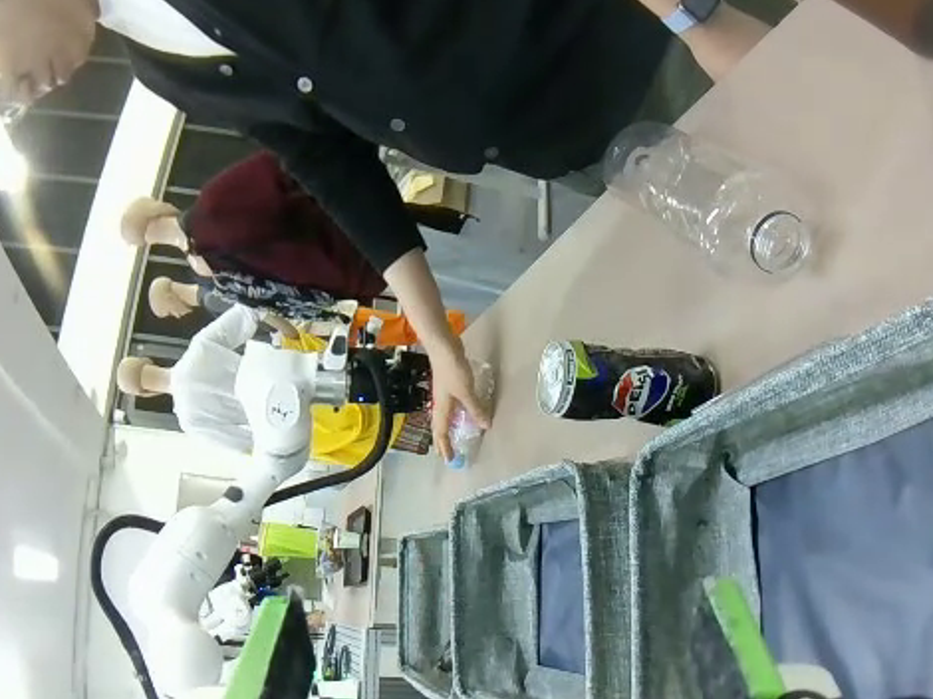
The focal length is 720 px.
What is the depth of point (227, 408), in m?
2.520
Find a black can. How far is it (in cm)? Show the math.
Pixel: (588, 382)
Edges: (626, 416), (632, 350)
Span in pixels = sqrt((632 - 626)^2 + (416 - 350)^2) = 66 px
Physical span ≈ 4.8 cm
Distance = focal length * physical span / span in pixels = 720 * 4.8 / 66 = 52.4 cm
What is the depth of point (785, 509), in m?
0.438
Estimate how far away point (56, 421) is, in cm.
408.0
